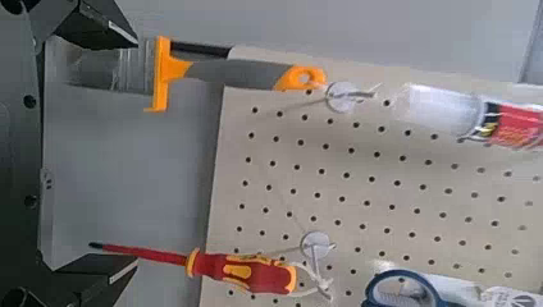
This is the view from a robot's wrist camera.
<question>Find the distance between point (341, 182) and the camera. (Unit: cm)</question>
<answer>I'd estimate 33 cm.</answer>
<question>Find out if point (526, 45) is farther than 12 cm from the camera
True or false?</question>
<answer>True.</answer>
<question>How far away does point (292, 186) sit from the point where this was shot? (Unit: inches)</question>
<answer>About 13 in.</answer>
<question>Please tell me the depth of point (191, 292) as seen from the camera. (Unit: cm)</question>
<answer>Somewhere near 39 cm.</answer>
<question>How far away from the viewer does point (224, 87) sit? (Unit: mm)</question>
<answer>Approximately 329 mm.</answer>
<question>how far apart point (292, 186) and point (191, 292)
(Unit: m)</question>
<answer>About 0.22 m apart.</answer>
